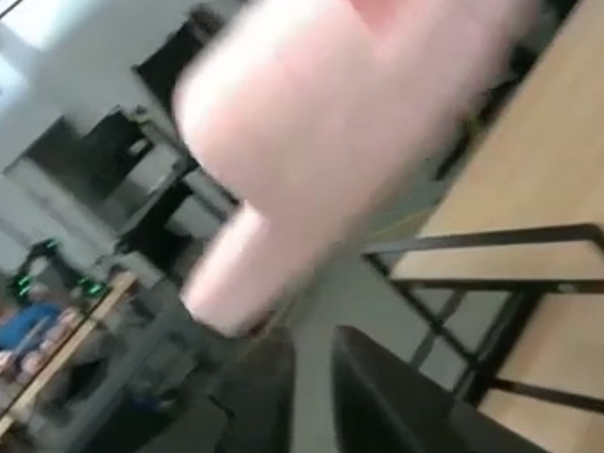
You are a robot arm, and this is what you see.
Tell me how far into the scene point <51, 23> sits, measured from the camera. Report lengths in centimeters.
436.8
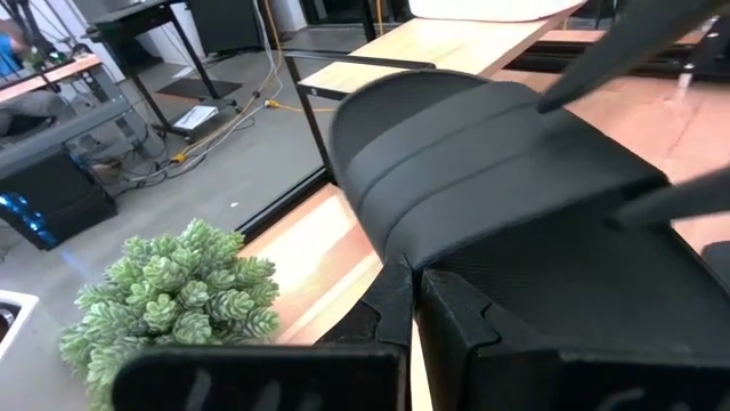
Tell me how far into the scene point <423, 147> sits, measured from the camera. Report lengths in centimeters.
12.6
